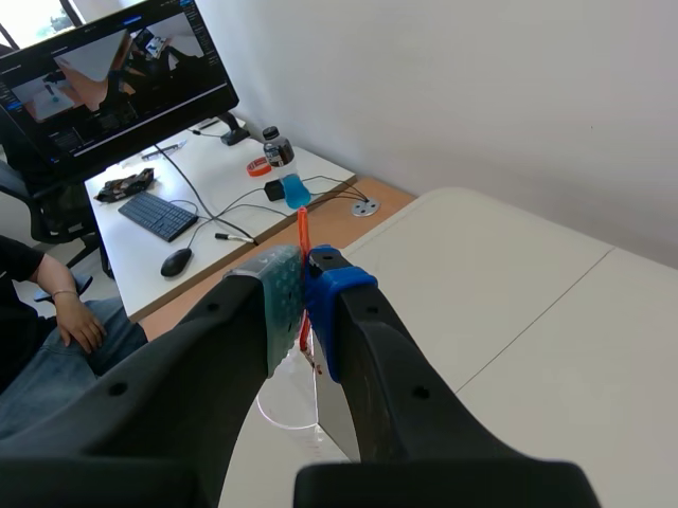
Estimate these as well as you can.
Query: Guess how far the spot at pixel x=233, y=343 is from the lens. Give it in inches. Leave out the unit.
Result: 3.5
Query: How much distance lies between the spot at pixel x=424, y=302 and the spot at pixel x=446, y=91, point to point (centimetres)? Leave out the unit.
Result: 45.5
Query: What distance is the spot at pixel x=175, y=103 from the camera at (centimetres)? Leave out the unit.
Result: 133.6
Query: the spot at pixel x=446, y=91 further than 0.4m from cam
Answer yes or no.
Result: Yes
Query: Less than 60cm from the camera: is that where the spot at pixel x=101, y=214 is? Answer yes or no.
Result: No
